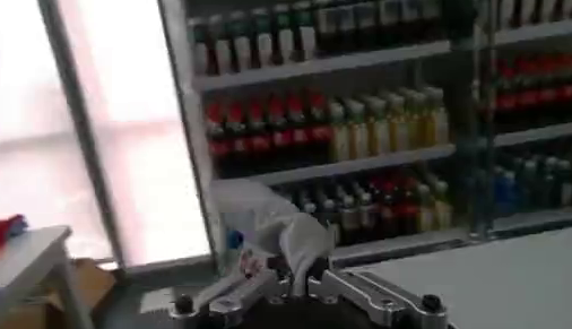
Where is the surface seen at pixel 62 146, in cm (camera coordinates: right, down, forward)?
(-114.1, -9.2, 186.1)

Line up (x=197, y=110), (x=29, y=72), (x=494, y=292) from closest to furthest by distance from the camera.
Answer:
1. (x=494, y=292)
2. (x=197, y=110)
3. (x=29, y=72)

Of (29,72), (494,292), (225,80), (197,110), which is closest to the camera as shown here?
(494,292)

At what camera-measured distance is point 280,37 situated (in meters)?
1.260

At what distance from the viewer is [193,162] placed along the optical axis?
120.0 centimetres

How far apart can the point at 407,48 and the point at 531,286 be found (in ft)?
3.136

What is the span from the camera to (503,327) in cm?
44.8

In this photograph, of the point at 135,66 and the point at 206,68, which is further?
the point at 135,66

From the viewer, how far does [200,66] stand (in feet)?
4.134

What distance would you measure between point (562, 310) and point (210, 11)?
1.471 metres

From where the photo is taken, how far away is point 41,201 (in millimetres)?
1931

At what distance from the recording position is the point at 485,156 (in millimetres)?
1297

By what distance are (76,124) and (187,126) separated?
3.180ft

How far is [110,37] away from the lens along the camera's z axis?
1.755 meters

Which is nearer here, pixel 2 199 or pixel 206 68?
pixel 206 68

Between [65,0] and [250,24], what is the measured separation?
3.446 ft

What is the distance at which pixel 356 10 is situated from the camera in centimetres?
127.2

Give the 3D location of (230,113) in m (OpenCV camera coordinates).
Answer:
(-0.201, -0.181, 1.336)

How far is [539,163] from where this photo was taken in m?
1.447

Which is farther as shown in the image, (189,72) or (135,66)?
(135,66)

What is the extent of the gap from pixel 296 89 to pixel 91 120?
1056 millimetres

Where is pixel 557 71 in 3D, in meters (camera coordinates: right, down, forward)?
(0.976, -0.332, 1.371)

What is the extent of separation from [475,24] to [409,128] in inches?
14.95
